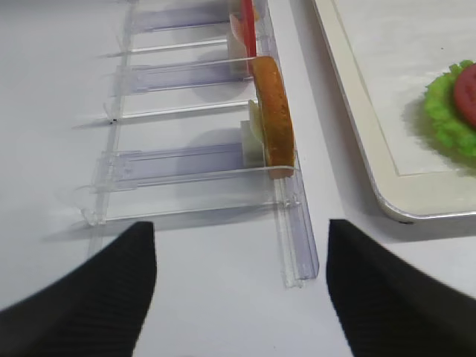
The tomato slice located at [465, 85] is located 12.2 in from the end effector's fingertips.
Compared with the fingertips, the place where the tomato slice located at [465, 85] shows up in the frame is higher.
